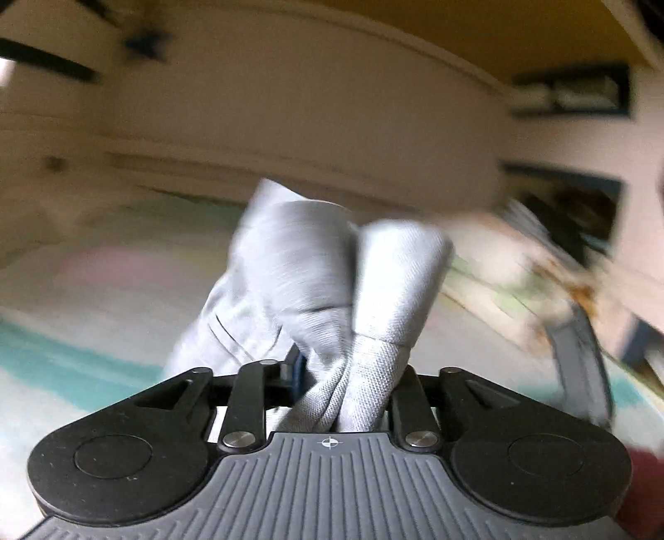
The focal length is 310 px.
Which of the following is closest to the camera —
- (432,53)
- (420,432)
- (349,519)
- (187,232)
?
(349,519)

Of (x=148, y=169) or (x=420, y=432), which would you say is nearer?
(x=420, y=432)

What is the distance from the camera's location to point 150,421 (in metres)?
0.065

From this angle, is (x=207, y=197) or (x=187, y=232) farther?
(x=207, y=197)

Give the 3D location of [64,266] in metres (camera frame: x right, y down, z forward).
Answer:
(-0.700, -0.062, 0.602)

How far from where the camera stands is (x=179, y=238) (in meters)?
1.059

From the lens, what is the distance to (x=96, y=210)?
3.233 ft

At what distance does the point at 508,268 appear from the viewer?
827 millimetres

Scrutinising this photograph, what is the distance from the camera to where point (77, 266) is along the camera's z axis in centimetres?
62.5

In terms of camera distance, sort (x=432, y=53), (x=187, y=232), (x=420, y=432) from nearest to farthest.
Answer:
(x=420, y=432) → (x=187, y=232) → (x=432, y=53)

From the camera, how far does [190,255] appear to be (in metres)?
0.918

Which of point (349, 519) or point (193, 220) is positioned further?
point (193, 220)

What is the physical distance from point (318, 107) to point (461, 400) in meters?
1.694

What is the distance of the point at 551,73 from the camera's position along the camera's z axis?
132.3 centimetres

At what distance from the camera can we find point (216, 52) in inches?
51.02

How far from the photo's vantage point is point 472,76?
1.523m

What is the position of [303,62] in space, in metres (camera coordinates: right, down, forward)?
(-0.169, -1.223, 1.380)

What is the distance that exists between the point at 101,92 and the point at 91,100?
0.401 feet

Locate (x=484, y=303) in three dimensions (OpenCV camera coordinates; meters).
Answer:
(0.479, 0.040, 0.939)

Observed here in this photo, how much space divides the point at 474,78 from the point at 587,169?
88.5cm

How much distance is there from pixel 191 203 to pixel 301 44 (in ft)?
3.479

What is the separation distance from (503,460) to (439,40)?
2107 millimetres

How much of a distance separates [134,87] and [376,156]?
146.4cm
